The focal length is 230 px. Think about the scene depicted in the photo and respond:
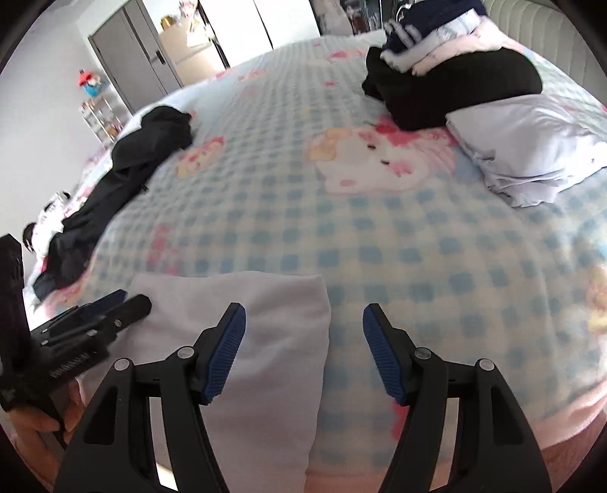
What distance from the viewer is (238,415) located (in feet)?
0.33

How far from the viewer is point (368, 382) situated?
11.7cm

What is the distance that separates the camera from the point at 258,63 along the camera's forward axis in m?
0.79

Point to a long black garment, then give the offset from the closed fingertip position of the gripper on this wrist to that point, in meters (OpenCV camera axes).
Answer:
(125, 182), offset (-0.384, -0.177, 0.256)

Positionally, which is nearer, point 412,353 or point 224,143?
point 412,353

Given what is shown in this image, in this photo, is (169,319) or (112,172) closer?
(169,319)

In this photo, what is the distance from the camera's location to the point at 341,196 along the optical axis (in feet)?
0.68

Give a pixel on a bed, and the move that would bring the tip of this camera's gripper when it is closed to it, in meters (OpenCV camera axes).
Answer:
(379, 227), offset (0.059, -0.052, 0.045)

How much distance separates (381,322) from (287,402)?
6.8 cm

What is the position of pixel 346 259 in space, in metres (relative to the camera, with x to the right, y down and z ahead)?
(0.032, 0.009, 0.166)

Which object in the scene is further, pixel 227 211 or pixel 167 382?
pixel 227 211

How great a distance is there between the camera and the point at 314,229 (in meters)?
0.19

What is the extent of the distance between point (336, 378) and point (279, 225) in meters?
0.14

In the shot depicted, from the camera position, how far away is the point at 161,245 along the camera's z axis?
0.24 m

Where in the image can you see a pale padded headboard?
(549, 22)

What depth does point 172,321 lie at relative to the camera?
0.487 ft

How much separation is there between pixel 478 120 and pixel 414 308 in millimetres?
226

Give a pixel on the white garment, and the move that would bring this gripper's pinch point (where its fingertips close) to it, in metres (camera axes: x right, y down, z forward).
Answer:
(265, 341), offset (-0.022, 0.018, -0.004)

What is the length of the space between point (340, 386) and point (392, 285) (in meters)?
0.07

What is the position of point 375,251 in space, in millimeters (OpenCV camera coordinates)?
(53, 3, 163)

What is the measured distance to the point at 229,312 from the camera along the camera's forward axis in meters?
0.10
